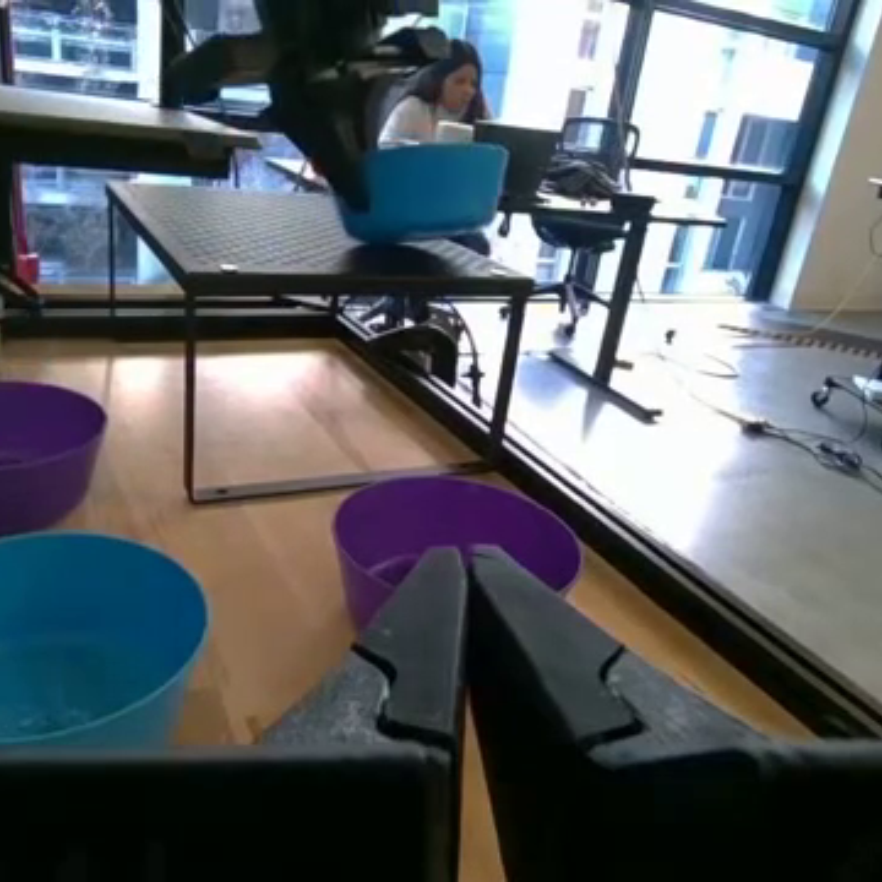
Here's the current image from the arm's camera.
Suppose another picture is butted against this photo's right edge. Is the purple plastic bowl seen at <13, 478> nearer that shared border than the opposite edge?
no
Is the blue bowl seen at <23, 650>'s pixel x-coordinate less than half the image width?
yes
